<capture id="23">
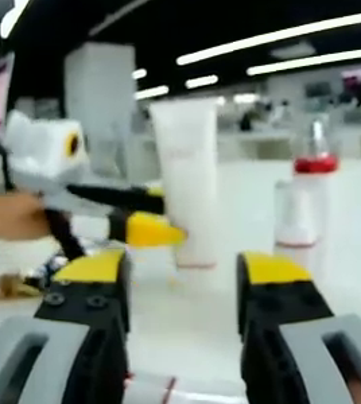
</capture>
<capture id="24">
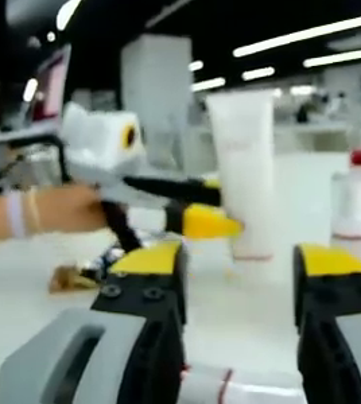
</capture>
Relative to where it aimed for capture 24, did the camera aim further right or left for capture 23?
right

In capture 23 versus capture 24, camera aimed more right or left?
right

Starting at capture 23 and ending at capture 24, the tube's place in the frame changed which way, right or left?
right

